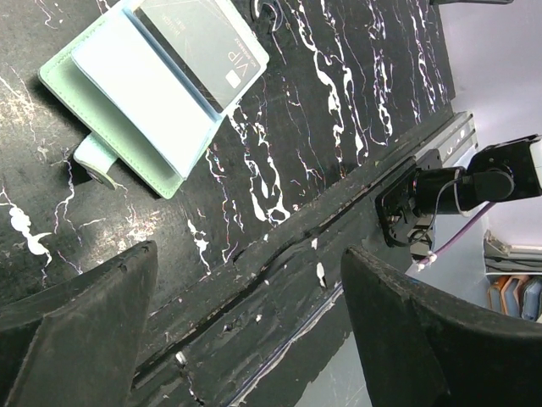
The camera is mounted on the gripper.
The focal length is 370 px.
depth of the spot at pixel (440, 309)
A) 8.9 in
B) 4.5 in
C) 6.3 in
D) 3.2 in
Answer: D
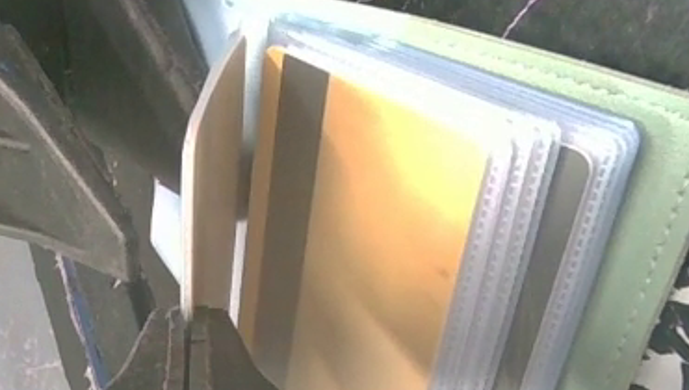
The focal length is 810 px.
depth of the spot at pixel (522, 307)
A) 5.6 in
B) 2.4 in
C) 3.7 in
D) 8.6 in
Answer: A
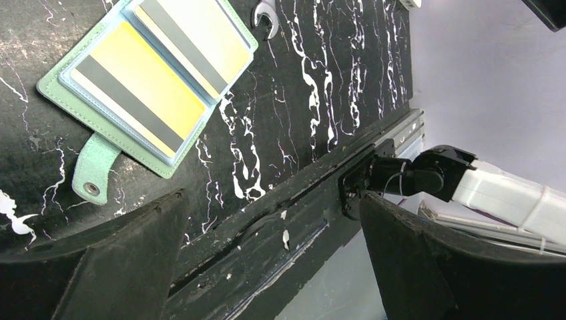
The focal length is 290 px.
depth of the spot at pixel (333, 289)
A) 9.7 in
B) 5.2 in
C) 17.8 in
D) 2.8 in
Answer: C
